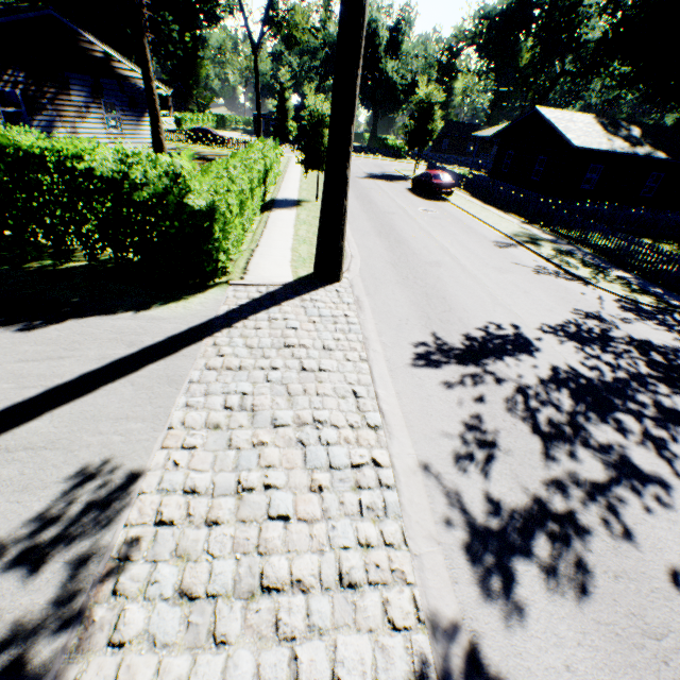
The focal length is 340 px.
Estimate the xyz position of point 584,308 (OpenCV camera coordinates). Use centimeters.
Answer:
(760, -97, 1055)

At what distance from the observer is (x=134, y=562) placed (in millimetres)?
3451

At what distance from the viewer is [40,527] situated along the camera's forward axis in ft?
11.9

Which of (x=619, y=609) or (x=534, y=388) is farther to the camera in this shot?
(x=534, y=388)

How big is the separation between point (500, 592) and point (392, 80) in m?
71.0

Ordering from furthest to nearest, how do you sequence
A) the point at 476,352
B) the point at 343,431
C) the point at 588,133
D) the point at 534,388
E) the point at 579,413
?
the point at 588,133, the point at 476,352, the point at 534,388, the point at 579,413, the point at 343,431

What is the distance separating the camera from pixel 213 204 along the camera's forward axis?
26.9 feet

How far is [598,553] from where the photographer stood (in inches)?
161

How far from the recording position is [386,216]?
18.5m

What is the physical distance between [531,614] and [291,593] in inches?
96.4

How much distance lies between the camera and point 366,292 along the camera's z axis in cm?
965

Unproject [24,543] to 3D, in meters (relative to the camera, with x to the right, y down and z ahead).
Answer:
(-3.24, 2.09, 3.49)

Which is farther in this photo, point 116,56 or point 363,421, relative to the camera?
point 116,56

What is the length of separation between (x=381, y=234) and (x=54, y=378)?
1289 centimetres

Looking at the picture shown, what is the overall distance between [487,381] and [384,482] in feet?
11.1

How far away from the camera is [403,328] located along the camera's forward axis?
26.6 ft

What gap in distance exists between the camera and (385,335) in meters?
7.77

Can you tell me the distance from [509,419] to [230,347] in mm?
5308

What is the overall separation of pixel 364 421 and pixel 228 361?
2771mm

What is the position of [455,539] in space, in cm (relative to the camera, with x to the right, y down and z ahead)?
(136, 235, 401)

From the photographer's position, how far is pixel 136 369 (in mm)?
5898

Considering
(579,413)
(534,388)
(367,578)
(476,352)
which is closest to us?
(367,578)

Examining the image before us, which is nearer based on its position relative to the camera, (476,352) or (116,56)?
(476,352)
